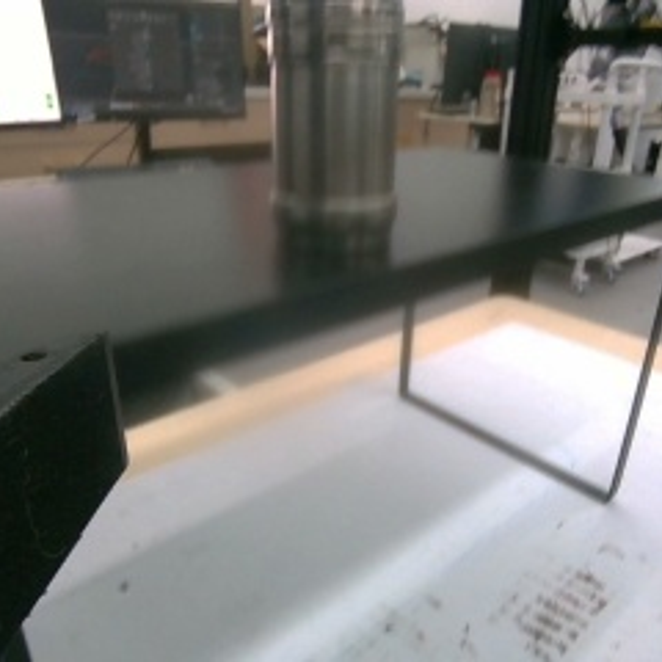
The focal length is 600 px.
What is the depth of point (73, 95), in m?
1.49
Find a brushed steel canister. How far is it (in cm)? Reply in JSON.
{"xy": [335, 34], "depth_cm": 16.5}
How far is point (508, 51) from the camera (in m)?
2.79
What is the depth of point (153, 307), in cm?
14.6
